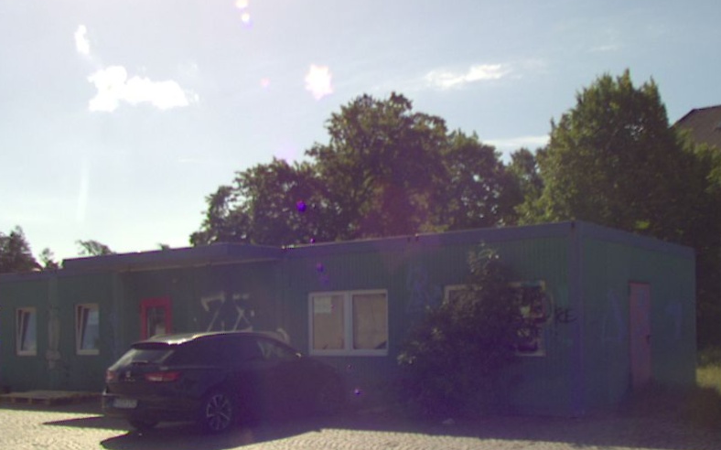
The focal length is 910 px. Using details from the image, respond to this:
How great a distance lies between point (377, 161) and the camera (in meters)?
46.0

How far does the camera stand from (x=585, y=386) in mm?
13906

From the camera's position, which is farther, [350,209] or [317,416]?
[350,209]

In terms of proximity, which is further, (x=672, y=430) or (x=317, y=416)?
(x=317, y=416)

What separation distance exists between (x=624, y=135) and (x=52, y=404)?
2790 centimetres

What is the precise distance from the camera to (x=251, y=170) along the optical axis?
146 ft

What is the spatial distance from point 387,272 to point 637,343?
14.7 feet

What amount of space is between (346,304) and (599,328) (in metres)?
4.59

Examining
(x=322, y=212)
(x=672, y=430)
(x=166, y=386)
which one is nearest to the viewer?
(x=672, y=430)

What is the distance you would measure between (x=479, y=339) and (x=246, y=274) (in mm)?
5790

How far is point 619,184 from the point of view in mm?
39660

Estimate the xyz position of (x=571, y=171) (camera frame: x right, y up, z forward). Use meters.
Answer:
(9.18, 2.21, 40.72)

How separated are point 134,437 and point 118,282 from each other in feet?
27.5

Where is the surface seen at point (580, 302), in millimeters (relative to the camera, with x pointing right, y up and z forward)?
(3343, -1156, 14005)

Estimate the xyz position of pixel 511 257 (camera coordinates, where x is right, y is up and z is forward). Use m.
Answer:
(2.40, -0.52, 14.68)

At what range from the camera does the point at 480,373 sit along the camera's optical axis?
46.3 feet

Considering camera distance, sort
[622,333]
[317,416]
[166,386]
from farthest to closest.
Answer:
[622,333] → [317,416] → [166,386]

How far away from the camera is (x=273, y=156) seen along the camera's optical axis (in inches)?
1803

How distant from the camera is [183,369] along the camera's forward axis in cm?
1253

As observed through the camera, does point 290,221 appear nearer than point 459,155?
Yes

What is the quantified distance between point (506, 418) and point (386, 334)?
425cm

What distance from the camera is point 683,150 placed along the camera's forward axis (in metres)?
41.4

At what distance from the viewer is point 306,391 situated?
46.8ft
